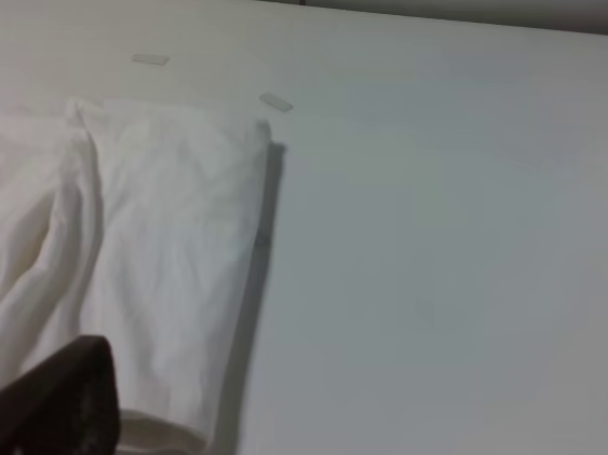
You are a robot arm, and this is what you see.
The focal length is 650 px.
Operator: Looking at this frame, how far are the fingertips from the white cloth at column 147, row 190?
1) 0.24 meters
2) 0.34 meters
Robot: 2
